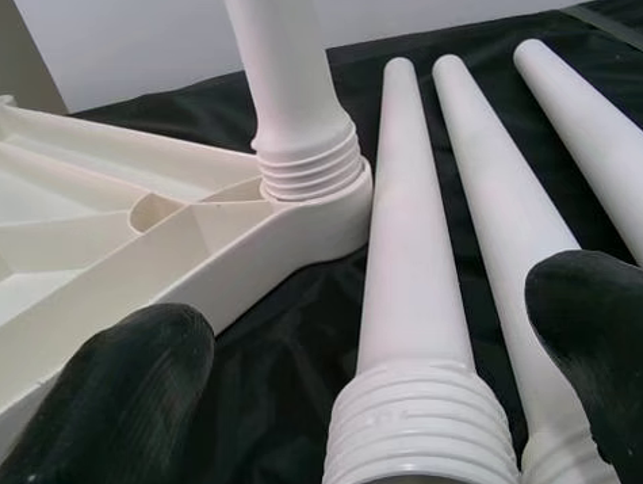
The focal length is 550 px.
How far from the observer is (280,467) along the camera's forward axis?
0.138 meters

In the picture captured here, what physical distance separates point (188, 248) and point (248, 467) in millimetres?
104

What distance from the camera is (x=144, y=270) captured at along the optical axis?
20.5 cm

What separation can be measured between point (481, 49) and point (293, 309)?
0.327 m

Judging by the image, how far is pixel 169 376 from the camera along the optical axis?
77mm

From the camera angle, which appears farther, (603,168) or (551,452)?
(603,168)

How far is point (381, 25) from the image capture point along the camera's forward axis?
51.2 centimetres

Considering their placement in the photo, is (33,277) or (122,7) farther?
(122,7)

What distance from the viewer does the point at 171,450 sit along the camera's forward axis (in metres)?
0.075

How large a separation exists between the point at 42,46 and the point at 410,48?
362mm

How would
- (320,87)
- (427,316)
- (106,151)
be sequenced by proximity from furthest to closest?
(106,151) → (320,87) → (427,316)

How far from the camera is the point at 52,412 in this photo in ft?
0.207

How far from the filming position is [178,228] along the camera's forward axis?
0.712 ft

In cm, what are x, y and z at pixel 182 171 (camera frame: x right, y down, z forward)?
(-7.3, -3.7, 28.8)

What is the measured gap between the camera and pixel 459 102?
0.289 metres

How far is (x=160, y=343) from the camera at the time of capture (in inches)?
3.08

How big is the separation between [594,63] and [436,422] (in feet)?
1.189

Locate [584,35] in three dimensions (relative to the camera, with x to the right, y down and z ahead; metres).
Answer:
(0.205, -0.161, 0.428)

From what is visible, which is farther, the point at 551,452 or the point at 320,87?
the point at 320,87

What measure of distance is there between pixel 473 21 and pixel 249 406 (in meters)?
0.454

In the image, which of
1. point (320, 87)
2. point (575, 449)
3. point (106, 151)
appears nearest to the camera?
point (575, 449)

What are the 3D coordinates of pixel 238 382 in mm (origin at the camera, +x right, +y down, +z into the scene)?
(-25, 43, 167)

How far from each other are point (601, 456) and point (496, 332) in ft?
0.263
